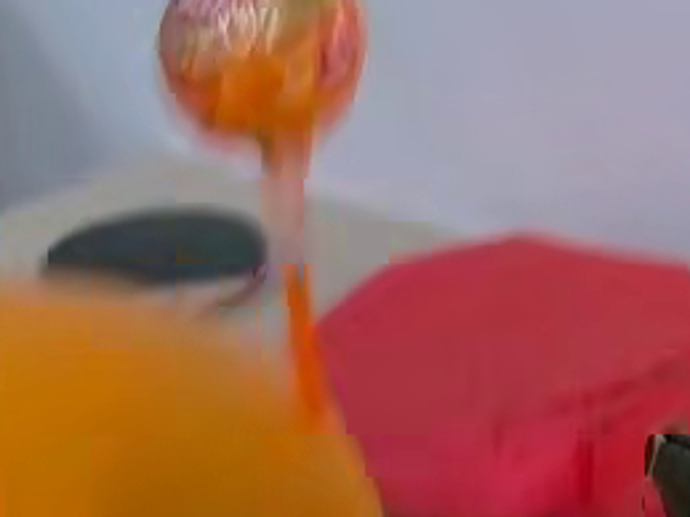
- What is the distance between the spot at (275, 123) and the spot at (462, 403), measured point to point, in mm?
- 336 mm
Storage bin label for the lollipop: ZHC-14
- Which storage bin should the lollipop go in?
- The lollipop should go in bin ZHC-14.
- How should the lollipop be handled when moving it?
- Hold it gently by its stick so the round candy does not get cracked.
- Please compute the straight-line distance between the orange lollipop located at (257, 35) and the spot at (670, 313). Use mm.
- 398 mm
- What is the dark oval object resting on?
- The dark oval object is resting on a pale surface.
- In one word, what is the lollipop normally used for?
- Eating
